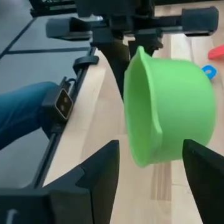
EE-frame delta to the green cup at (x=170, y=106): 1.4 centimeters right, 1.6 centimeters up, 2.2 centimeters forward
